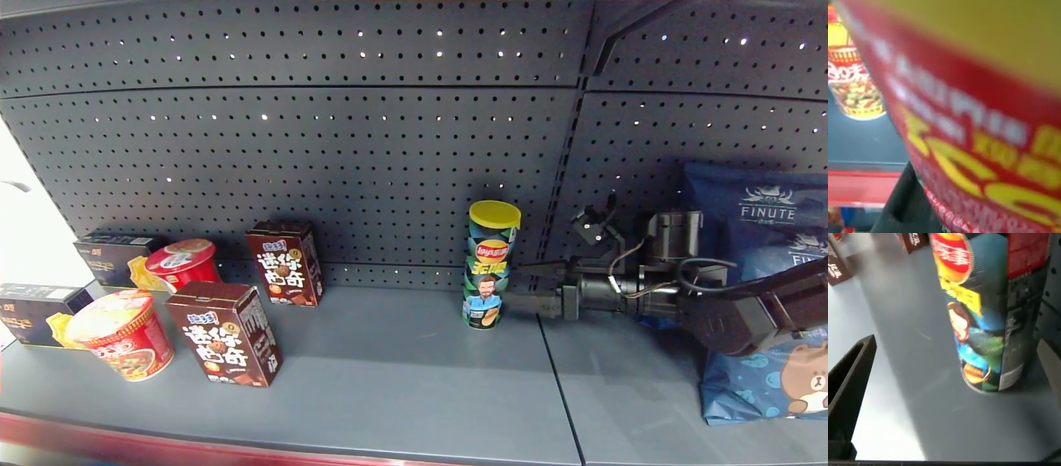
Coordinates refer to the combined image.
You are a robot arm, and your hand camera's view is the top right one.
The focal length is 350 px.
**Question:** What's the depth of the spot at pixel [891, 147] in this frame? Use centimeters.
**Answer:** I'd say 38.8 cm.

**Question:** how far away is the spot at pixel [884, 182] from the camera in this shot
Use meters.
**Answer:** 0.372 m, roughly.

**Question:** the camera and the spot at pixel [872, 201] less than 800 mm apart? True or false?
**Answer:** true

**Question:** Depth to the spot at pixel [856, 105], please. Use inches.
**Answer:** Estimated at 15.6 in.

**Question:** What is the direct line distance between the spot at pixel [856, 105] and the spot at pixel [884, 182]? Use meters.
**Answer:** Somewhere around 0.089 m.

